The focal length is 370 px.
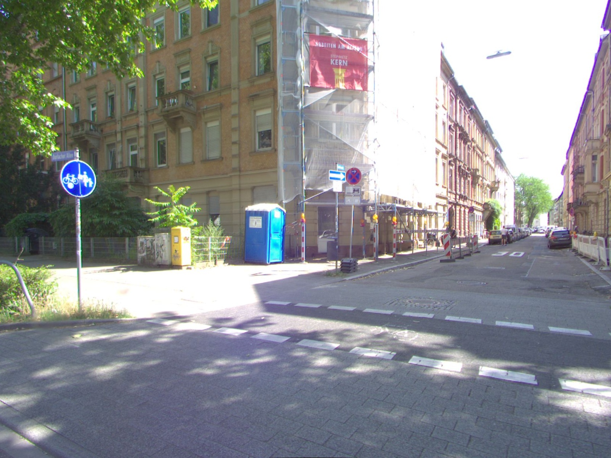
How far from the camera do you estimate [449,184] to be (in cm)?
3538

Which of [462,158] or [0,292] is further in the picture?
[462,158]

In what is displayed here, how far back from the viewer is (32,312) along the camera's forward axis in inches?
246

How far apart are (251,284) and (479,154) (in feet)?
161

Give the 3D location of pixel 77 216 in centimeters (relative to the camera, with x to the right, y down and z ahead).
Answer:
(-973, -52, 1617)

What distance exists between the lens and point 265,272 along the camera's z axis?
478 inches

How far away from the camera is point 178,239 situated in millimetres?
12421

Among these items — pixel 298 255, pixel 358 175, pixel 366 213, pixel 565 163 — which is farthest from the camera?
pixel 565 163

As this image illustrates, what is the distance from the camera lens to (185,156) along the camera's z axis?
2222 centimetres

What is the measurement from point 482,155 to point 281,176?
47376mm

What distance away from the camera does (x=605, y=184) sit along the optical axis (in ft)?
96.2

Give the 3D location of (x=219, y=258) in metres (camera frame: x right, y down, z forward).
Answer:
(-3.26, 1.09, 14.33)

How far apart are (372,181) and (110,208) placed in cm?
1131

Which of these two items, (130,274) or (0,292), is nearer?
(0,292)

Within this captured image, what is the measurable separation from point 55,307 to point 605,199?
121 feet

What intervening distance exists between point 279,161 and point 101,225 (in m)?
7.90

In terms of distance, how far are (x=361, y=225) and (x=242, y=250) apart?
548 cm

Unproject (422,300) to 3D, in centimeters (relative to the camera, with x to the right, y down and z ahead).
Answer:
(235, 140, 749)

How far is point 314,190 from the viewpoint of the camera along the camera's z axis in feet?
58.3

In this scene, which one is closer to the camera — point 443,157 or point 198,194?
point 198,194

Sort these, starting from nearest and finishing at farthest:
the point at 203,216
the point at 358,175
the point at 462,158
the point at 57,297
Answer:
the point at 57,297 → the point at 358,175 → the point at 203,216 → the point at 462,158

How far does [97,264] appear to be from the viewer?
14.5 m

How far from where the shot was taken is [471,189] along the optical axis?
46.1 metres
